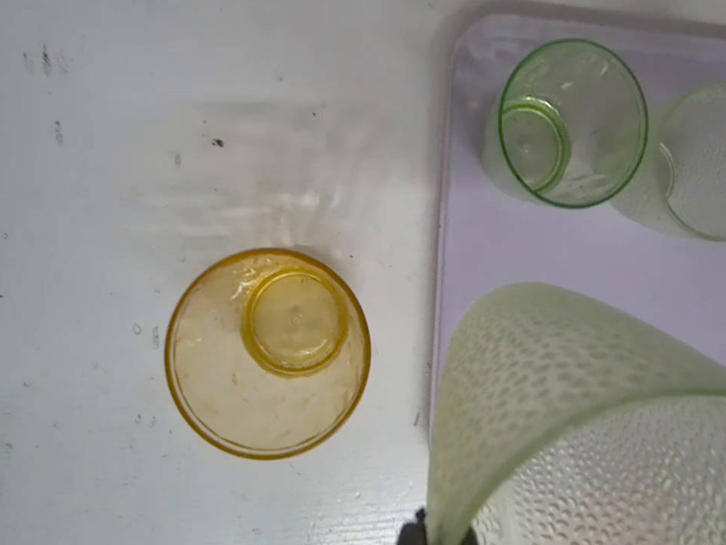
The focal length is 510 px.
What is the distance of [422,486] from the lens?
1.051ft

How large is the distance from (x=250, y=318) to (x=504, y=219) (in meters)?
0.159

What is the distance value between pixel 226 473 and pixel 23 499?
10.9 cm

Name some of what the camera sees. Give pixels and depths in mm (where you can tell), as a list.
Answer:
- small frosted tumbler (721, 160)
- green tumbler (571, 125)
- amber-yellow tumbler (269, 353): 311 mm

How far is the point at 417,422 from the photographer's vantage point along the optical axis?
1.042 feet

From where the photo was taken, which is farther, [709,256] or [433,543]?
[709,256]

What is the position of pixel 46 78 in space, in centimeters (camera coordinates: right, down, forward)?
(-17.0, -10.0, 30.5)

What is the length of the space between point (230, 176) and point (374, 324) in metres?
0.116

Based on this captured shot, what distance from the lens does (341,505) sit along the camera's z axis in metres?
0.321

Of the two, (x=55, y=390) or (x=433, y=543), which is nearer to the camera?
(x=433, y=543)

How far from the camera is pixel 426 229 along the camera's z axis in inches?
12.14

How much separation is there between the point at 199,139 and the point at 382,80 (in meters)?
0.110

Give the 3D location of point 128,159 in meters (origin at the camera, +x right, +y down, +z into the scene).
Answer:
(-0.128, -0.060, 0.308)

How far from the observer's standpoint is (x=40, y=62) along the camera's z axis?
1.000ft

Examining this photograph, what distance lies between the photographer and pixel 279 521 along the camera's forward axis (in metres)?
0.322

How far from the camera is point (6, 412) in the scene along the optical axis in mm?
318

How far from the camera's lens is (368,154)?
306 mm
